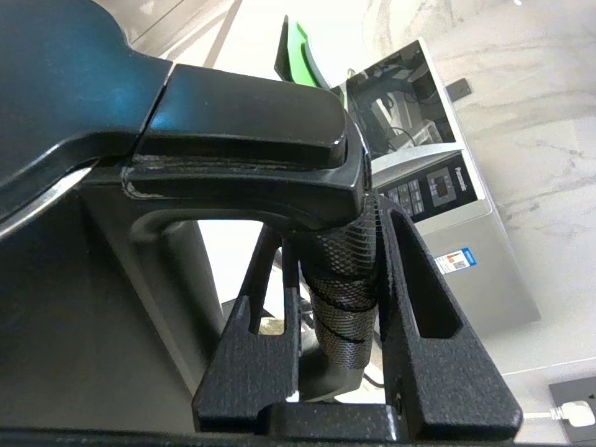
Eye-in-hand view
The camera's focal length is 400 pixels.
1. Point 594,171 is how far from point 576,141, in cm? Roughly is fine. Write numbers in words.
ten centimetres
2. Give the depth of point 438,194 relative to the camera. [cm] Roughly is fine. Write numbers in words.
fifty-two centimetres
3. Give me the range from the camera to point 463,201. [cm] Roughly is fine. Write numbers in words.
fifty centimetres
